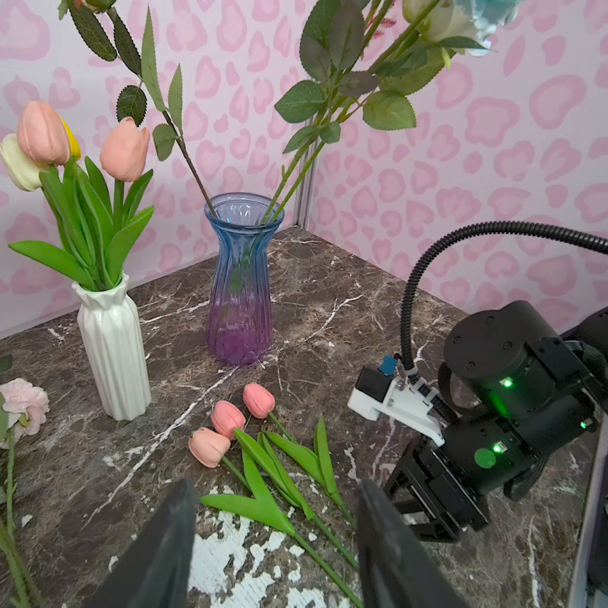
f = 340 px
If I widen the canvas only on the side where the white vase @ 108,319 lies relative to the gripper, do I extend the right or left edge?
left
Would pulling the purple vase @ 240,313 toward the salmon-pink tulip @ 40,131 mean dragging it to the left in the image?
yes
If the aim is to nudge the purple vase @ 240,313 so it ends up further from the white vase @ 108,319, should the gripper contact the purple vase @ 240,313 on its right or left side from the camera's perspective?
left
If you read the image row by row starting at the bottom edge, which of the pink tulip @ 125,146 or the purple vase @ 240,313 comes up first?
the purple vase
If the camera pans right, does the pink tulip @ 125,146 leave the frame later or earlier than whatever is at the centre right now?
earlier
